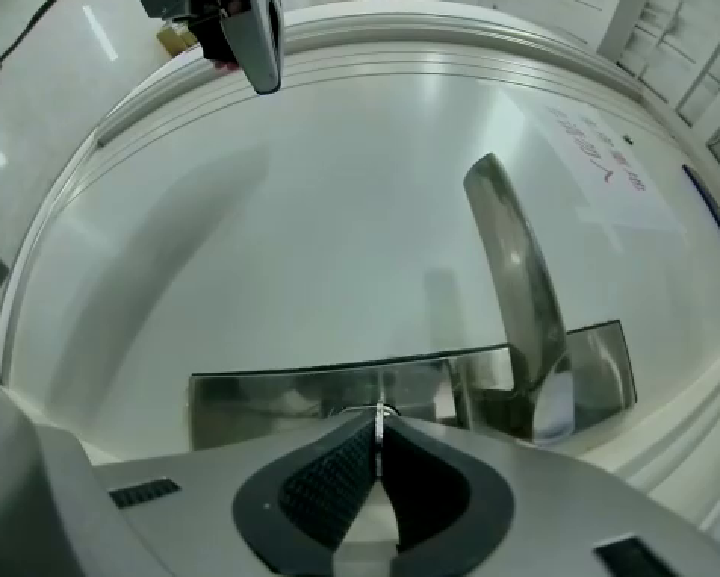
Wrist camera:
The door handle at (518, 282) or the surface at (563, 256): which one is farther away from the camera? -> surface at (563, 256)
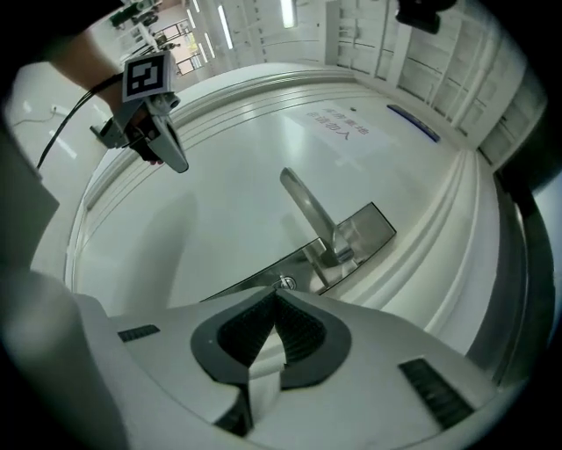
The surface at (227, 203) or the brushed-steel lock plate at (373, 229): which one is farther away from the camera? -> surface at (227, 203)
